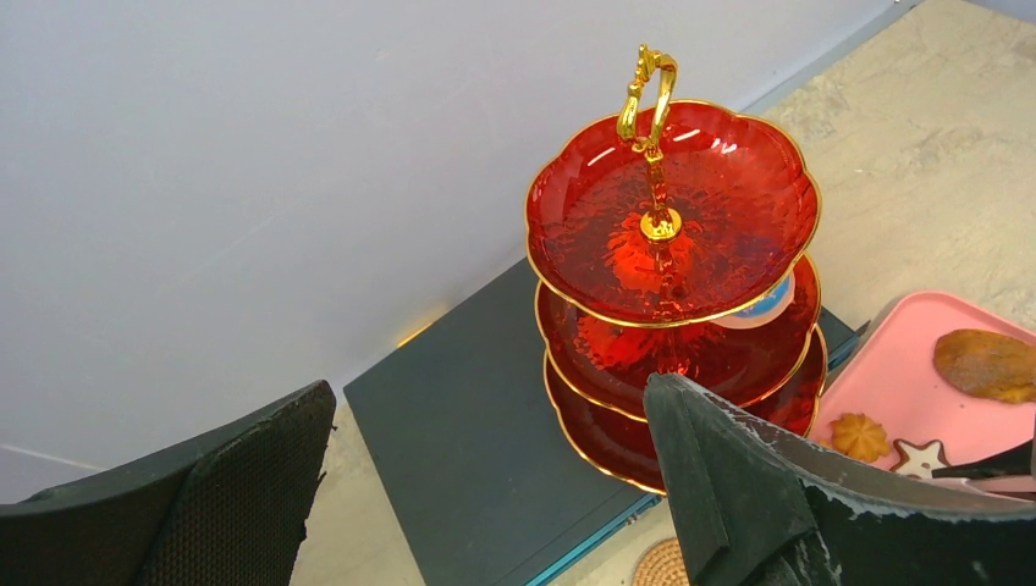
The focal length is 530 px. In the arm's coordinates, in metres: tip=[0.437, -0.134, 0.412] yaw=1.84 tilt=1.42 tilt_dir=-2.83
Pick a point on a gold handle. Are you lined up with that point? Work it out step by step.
Gold handle: pixel (652, 60)
Going straight down, the gripper lands at: (647, 559)
Gap right in the picture ≈ 0.061 m
Gap up in the picture ≈ 0.142 m
Picture right, in the arm's axes = (cos(yaw), sin(yaw)) = (cos(1.84), sin(1.84)) = (-0.266, 0.964)
Picture up, in the arm's axes = (-sin(yaw), cos(yaw)) = (-0.964, -0.266)
Move = gap right × picture right + gap up × picture up = 0.061 × (-0.266, 0.964) + 0.142 × (-0.964, -0.266) = (-0.153, 0.021) m
Target = tip + move = (0.437, -0.134) + (-0.153, 0.021) = (0.284, -0.113) m
Distance to move = √((-0.153)² + 0.021²) = 0.154 m
Lined up (within 0.02 m)? 0.154 ≥ 0.02, so no
